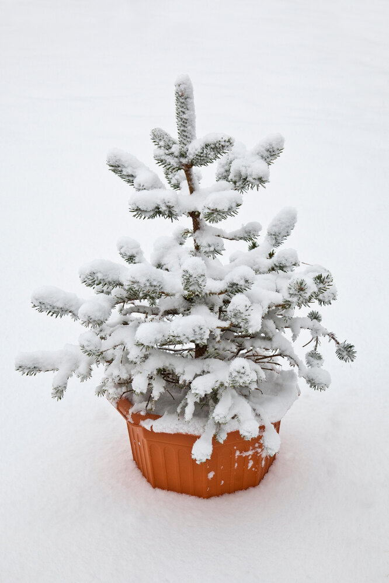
The orange plastic pot at (181,465) has a depth from the camera of 1.35 meters.
Point (374,459) has a depth from the camera of 1.47 meters.
Point (313,425) has a depth from the camera of 1.60 meters.
Point (379,474) has a depth from the camera of 1.43 meters.
Point (56,472) has a depth from the camera of 1.47 meters.
The estimated distance from point (379,474) to the orange plastic pot at (181,465) is 0.44 meters.
Point (374,459) and point (313,425) sit about 0.18 meters from each other.
